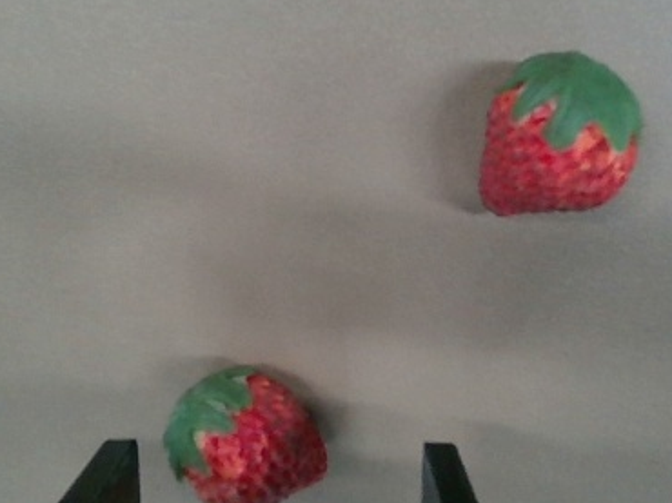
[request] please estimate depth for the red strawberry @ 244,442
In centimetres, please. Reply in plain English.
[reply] I'd say 15.7 centimetres.
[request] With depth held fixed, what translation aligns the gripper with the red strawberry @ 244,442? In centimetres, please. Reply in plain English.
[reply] 0.9 centimetres left and 1.1 centimetres up in the gripper frame.
